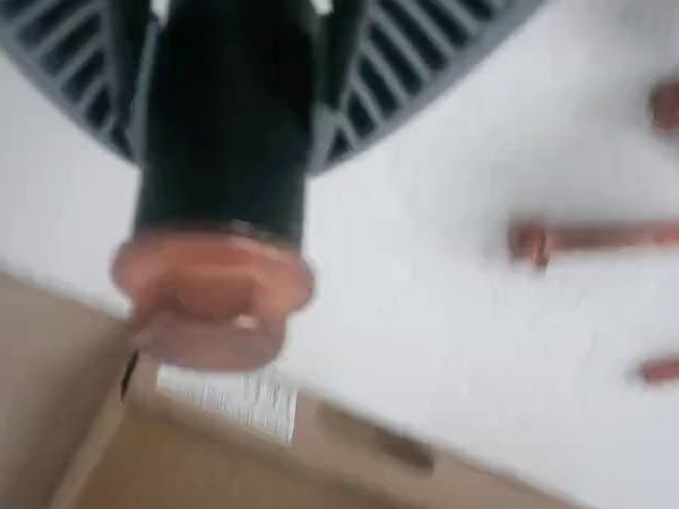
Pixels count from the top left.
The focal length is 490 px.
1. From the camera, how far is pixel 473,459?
About 27.2 cm from the camera.
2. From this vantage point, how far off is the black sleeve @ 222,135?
About 9.8 cm.
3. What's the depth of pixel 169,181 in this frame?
9.7 cm from the camera.
